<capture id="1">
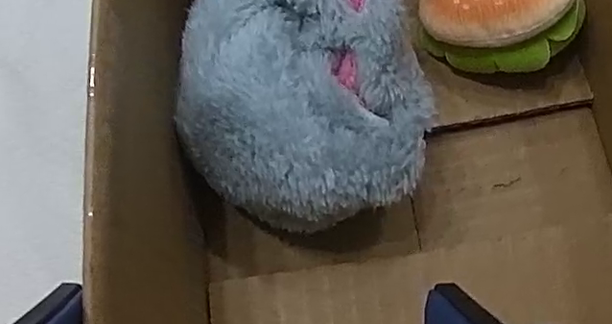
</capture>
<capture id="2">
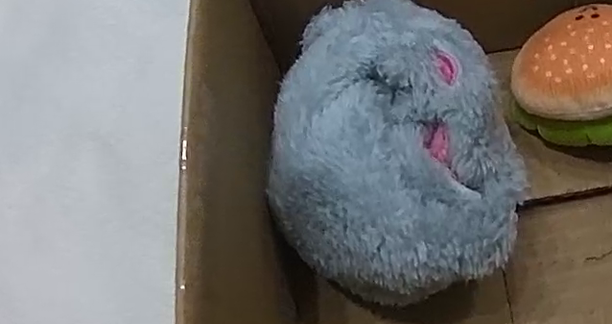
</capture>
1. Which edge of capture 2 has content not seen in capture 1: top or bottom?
top
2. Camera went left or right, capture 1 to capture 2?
left
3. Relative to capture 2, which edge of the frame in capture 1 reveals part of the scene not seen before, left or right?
right
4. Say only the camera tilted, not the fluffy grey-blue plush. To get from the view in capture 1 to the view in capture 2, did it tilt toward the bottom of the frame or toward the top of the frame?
toward the top of the frame
